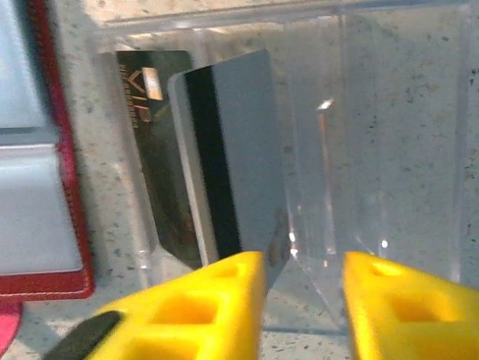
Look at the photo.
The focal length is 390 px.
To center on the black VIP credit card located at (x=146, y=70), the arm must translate left.
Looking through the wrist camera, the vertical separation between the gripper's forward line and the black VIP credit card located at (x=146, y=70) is 0.034 meters up.
